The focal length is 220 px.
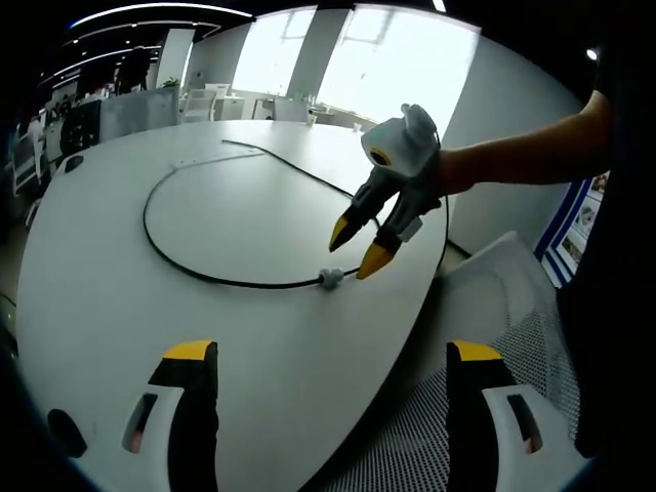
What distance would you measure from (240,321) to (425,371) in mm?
220

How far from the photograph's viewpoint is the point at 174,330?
16.2 cm

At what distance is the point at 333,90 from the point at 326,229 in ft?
10.406

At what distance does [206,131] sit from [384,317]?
36.91 inches

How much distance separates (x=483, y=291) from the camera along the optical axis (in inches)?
11.01

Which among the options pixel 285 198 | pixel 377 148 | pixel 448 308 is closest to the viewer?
pixel 377 148

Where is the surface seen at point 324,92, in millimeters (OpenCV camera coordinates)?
(-113, -2354, 2668)

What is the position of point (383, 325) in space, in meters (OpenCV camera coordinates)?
(0.065, 0.096, 0.253)

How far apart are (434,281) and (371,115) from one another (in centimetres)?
275.8

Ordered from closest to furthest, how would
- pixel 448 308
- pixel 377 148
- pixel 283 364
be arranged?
pixel 283 364, pixel 377 148, pixel 448 308

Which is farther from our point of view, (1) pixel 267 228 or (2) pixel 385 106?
(2) pixel 385 106

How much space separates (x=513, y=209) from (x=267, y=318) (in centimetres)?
257.7

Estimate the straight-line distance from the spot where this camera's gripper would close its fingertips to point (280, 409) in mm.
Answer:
98

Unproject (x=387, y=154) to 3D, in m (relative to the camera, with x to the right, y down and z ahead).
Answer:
(0.057, -0.095, 0.200)

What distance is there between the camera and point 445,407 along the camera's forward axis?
14.5 cm

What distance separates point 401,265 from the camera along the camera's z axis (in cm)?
36.2

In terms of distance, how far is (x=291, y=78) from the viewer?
2.812 m

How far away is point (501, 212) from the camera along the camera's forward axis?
1.820 meters

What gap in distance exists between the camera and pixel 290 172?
1.766 feet

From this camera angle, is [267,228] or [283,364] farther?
[267,228]

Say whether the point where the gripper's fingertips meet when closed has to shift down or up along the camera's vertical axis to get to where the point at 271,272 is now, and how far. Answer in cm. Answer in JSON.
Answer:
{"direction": "up", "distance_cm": 2.9}

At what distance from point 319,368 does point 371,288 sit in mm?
142

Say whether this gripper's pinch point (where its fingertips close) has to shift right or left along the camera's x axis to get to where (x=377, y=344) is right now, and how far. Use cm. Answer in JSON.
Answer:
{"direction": "right", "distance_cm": 4.9}

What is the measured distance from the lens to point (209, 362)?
78 mm

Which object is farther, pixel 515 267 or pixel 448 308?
pixel 448 308

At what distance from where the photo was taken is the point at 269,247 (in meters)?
0.301

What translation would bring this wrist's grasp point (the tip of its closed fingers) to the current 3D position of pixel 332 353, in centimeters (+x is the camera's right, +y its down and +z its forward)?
(-0.3, 4.9, 9.0)
